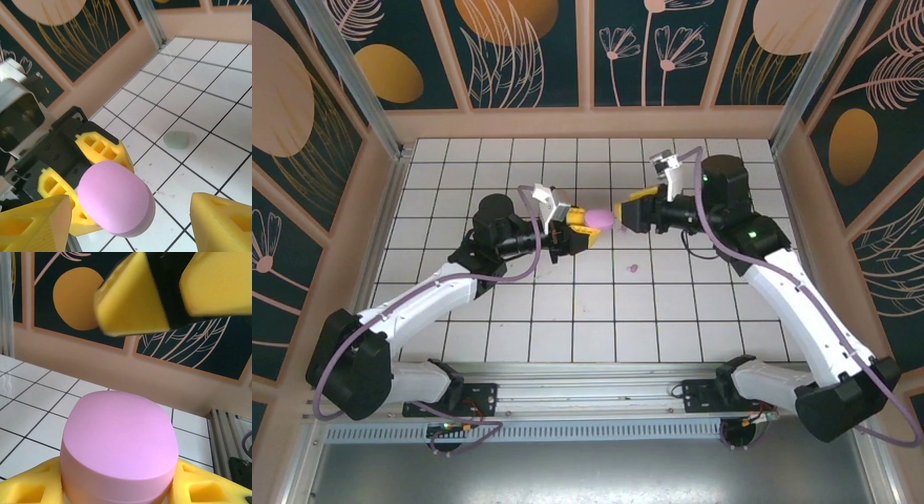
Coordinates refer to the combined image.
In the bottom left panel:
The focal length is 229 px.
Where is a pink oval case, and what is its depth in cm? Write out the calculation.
Position in the image: (119, 445)
Edge pixels: (61, 444), (173, 473)
Span in the image = √((173 − 61)² + (473 − 444)²) = 116 px
Physical span ≈ 3.4 cm
Distance = focal length × physical span / span in the image = 229 × 3.4 / 116 = 6.7 cm
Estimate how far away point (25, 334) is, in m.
0.778
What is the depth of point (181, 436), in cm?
57.0
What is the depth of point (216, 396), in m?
0.697
